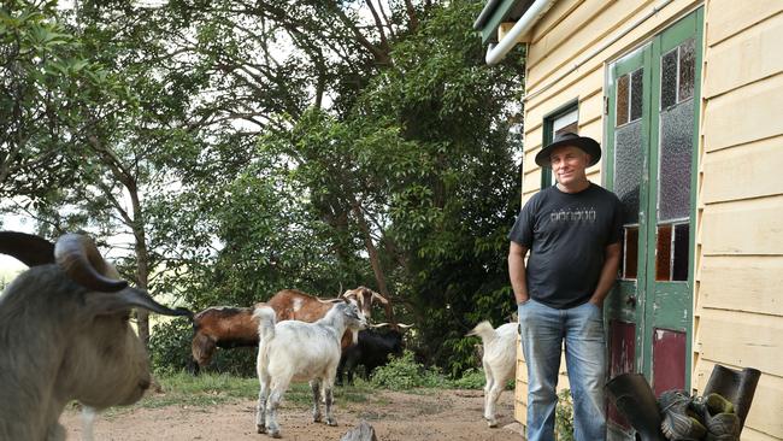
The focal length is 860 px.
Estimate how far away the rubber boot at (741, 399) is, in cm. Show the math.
Endpoints: (760, 370), (740, 430)
True size: about 25.7 cm
Apparent size = sqrt((760 - 740)^2 + (430 - 370)^2) = 63 px
Distance = focal length * true size / apparent size = 860 * 25.7 / 63 = 350.8 cm
